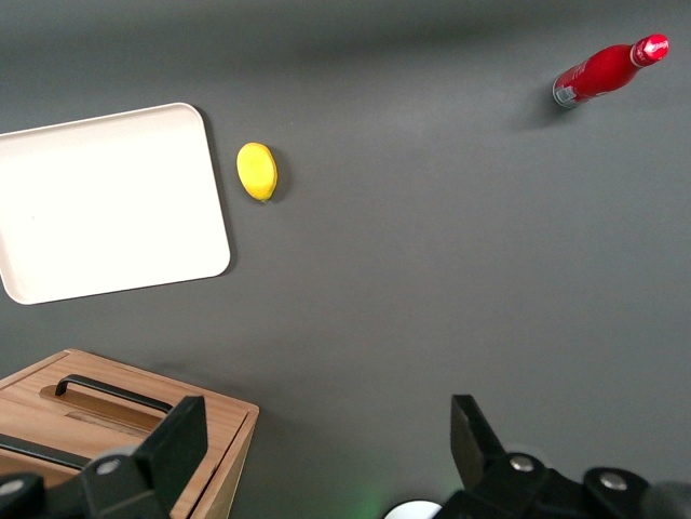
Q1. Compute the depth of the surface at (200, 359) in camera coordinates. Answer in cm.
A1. Roughly 69.4 centimetres.

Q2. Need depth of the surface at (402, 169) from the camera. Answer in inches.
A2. Roughly 25.1 inches.

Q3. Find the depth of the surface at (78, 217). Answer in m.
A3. Roughly 0.655 metres.

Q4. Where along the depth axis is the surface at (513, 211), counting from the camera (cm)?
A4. Roughly 64.5 centimetres.

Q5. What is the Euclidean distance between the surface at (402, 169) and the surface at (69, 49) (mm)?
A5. Roughly 529 millimetres.

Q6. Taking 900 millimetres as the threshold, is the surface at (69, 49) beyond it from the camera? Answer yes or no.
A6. No.

